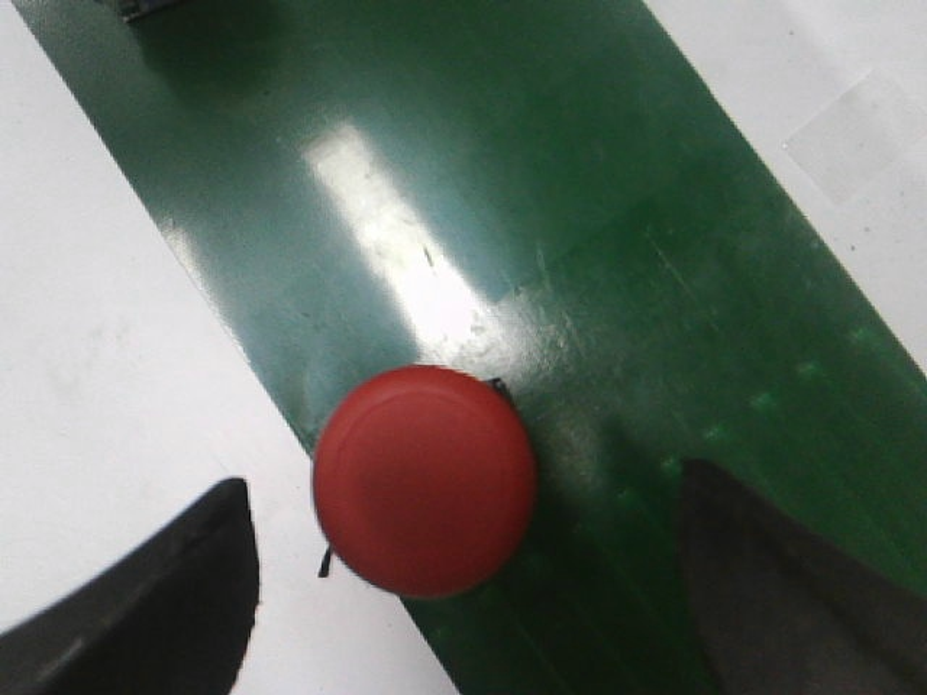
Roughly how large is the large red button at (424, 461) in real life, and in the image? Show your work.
Real size ~ 3.9 cm
Edge pixels: (424, 367), (424, 595)
Apparent size = 595 - 367 = 228 px
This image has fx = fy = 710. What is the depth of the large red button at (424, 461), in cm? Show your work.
Depth = focal length * real size / apparent size = 710 * 3.9 / 228 = 12.1 cm
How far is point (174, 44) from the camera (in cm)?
20.9
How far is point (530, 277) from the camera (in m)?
0.20
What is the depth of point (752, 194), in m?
0.19
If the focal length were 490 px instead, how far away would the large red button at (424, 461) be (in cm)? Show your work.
Depth = focal length * real size / apparent size = 490 * 3.9 / 228 = 8.4 cm
